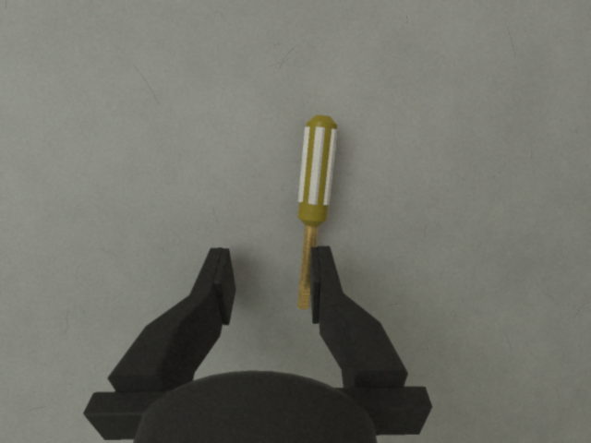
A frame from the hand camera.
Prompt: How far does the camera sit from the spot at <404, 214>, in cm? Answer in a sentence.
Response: The distance from the camera to the spot at <404, 214> is 15 centimetres.

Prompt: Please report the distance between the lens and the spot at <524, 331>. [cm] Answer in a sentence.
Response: The range from the camera to the spot at <524, 331> is 19 centimetres.

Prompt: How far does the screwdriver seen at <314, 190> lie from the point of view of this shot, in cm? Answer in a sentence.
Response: In this image, the depth of the screwdriver seen at <314, 190> is roughly 13 centimetres.

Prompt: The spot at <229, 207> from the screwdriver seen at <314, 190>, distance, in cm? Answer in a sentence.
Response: A string stretched from the spot at <229, 207> to the screwdriver seen at <314, 190> would measure 4 centimetres.

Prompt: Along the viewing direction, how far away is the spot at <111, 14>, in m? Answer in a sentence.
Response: The distance from the camera to the spot at <111, 14> is 0.11 metres.

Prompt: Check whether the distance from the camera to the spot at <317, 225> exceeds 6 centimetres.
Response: yes

